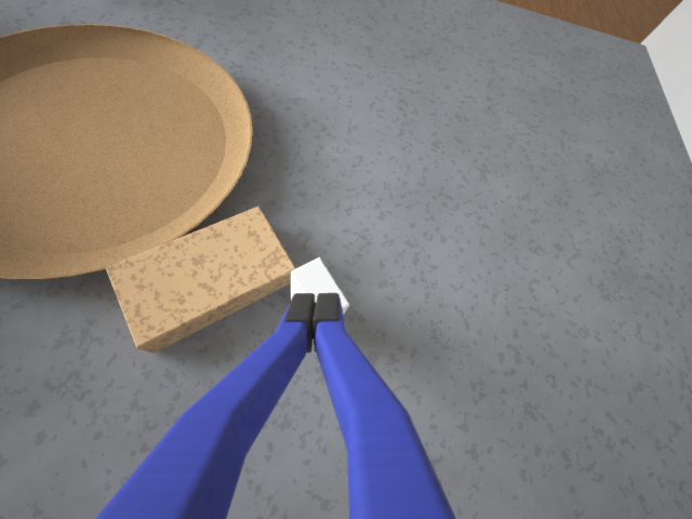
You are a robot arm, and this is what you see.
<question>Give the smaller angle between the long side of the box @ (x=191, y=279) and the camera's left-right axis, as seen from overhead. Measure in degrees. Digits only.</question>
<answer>32</answer>
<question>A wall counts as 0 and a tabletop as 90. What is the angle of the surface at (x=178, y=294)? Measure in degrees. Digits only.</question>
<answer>90</answer>
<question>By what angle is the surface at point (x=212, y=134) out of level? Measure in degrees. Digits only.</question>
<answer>0</answer>
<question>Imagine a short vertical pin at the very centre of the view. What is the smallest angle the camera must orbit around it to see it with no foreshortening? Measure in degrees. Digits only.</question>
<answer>64</answer>
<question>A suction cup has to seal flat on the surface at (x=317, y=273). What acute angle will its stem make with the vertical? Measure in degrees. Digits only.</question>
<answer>0</answer>
